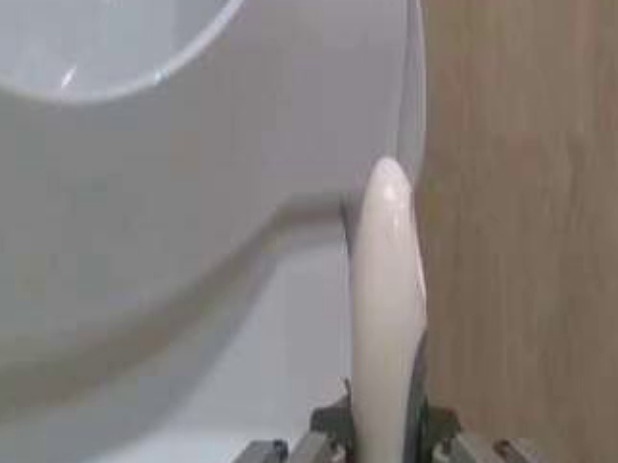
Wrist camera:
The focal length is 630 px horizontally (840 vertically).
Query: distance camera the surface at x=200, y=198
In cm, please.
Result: About 23.0 centimetres.
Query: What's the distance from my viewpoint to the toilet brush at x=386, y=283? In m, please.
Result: About 0.187 metres.
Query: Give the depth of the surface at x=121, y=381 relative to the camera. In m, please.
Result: About 0.229 metres.
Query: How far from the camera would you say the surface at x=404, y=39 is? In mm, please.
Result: About 306 millimetres.
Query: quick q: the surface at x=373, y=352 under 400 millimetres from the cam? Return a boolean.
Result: True
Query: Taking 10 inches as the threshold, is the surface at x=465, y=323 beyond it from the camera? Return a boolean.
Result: True
